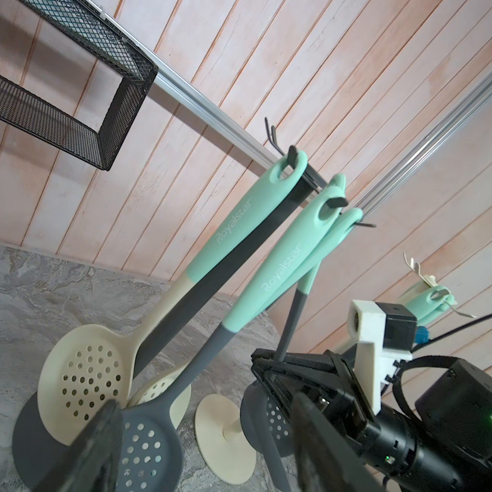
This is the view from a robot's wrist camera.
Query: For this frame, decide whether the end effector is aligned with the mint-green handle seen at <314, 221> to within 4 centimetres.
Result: no
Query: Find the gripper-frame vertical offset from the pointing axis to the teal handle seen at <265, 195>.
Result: up by 41 millimetres
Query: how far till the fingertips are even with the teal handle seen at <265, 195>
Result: 102 millimetres
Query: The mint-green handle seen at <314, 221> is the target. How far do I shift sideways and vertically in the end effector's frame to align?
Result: right by 61 millimetres / up by 31 millimetres
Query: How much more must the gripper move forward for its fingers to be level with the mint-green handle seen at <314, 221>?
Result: 86 millimetres
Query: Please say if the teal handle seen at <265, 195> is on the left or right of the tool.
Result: right
